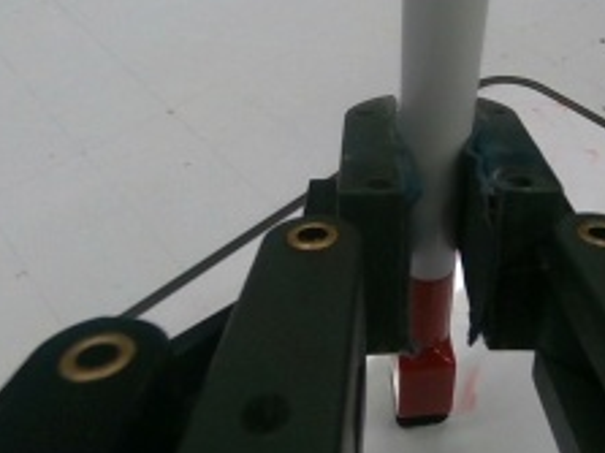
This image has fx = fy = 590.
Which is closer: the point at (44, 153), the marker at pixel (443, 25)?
the marker at pixel (443, 25)
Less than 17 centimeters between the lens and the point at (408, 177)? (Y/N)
Y
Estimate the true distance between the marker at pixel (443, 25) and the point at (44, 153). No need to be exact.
about 16 centimeters
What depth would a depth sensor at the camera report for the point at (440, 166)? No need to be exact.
about 9 centimeters
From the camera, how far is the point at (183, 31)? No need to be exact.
about 23 centimeters
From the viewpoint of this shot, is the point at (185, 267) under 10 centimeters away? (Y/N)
N
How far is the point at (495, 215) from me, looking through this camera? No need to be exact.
about 7 centimeters
